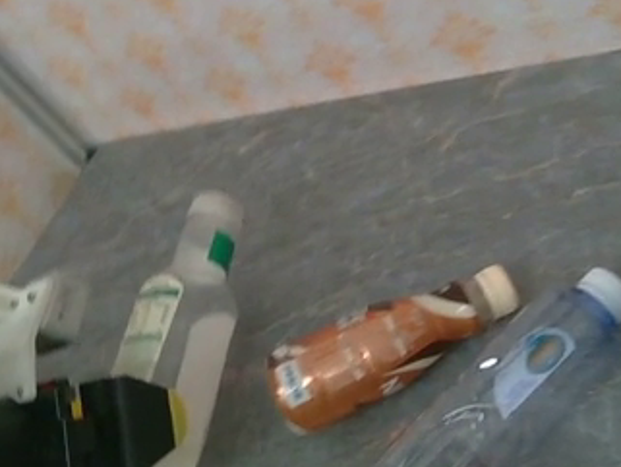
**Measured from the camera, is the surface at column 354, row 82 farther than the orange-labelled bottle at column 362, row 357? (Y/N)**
Y

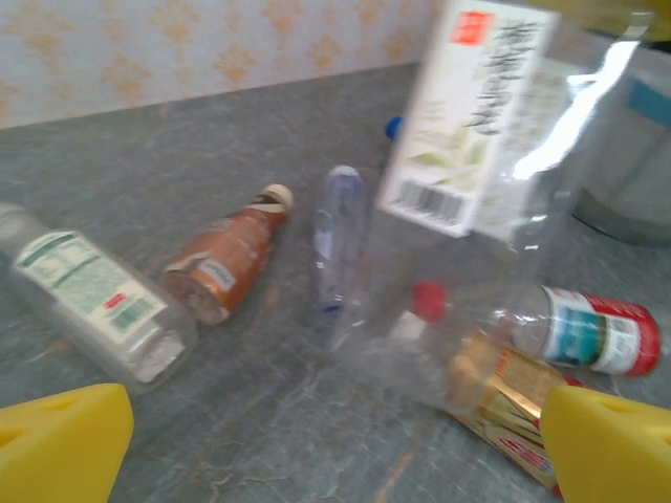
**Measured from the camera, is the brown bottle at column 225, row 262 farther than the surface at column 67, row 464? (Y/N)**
Y

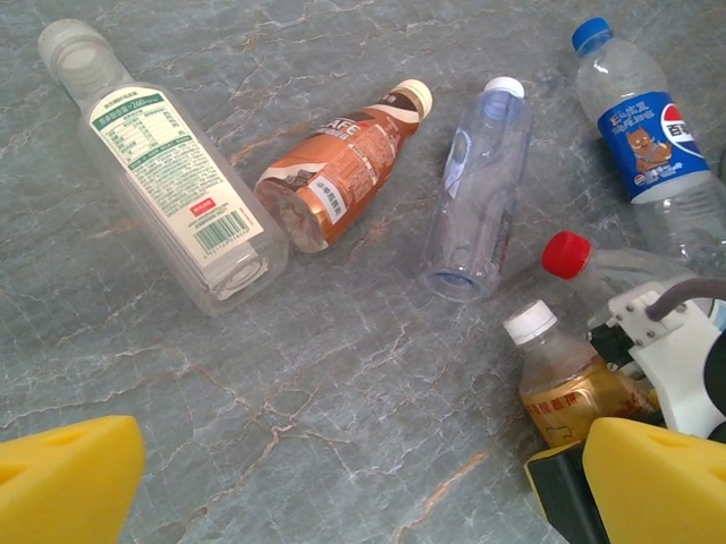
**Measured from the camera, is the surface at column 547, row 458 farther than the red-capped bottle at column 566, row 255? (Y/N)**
N

